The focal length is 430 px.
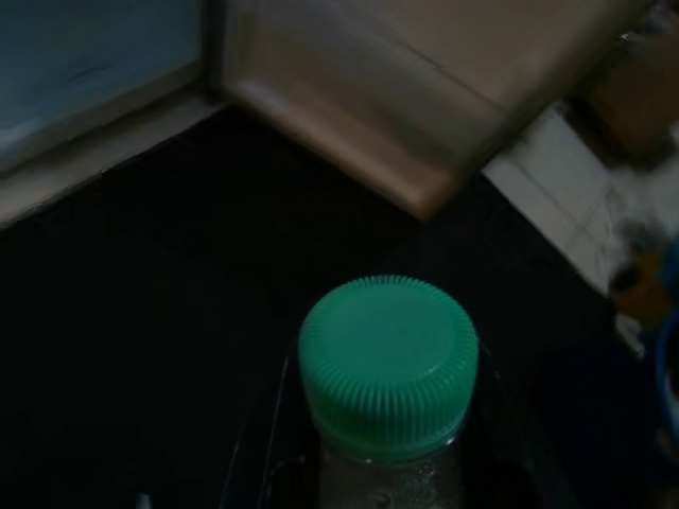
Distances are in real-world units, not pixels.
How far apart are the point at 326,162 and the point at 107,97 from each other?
39.3 cm

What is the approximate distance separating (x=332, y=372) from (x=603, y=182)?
1289 mm

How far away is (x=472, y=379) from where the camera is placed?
2.70 inches

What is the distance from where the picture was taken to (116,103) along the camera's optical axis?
74.1cm

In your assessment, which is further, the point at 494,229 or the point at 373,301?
the point at 494,229

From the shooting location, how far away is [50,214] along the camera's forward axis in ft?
2.088

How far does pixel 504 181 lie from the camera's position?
1.004m

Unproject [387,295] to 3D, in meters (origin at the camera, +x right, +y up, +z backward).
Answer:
(0.008, -0.008, -0.076)

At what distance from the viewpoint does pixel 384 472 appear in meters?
0.070

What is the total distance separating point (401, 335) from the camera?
0.225 ft

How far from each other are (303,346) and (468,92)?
0.584 meters

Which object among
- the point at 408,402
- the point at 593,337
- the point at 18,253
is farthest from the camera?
the point at 593,337

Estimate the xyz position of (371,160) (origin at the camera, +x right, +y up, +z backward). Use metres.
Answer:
(0.057, 0.157, -0.765)

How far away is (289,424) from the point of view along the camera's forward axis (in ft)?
0.235

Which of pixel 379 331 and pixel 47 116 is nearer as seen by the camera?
pixel 379 331

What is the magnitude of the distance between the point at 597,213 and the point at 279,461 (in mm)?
1207

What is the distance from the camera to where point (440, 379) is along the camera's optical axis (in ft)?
0.209

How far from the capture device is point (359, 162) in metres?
0.776

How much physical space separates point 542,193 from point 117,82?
3.035 ft

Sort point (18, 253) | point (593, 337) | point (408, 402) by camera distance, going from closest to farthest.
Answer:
point (408, 402), point (18, 253), point (593, 337)

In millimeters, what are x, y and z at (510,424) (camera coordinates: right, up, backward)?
(28, -28, -69)

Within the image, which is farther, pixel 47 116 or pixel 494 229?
pixel 494 229

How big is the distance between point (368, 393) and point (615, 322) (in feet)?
3.489
